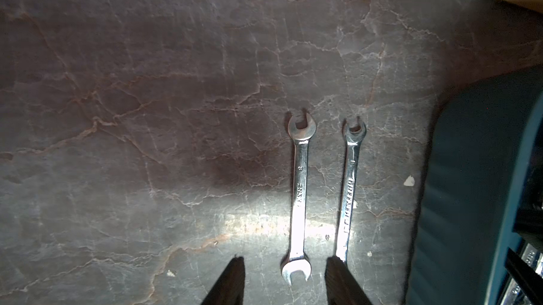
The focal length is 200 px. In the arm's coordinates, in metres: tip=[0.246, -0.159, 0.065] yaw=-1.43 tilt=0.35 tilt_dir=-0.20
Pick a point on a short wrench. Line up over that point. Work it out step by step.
Short wrench: pixel (300, 198)
Going straight down, the gripper lands at: (276, 212)
Error right in the picture ≈ 0.017 m
Error up in the picture ≈ 0.012 m
Picture right, in the arm's axes = (cos(yaw), sin(yaw)) = (cos(-1.43), sin(-1.43)) = (0.140, -0.990)
Picture up, in the arm's axes = (-sin(yaw), cos(yaw)) = (0.990, 0.140)
Move = error right · picture right + error up · picture up = 0.017 · (0.140, -0.990) + 0.012 · (0.990, 0.140) = (0.014, -0.015) m
Goal = tip + move = (0.246, -0.159) + (0.014, -0.015) = (0.260, -0.174) m
Length of the move = √(0.014² + (-0.015)²) = 0.021 m
Lined up to begin with (within 0.02 m)? 0.021 ≥ 0.02, so no
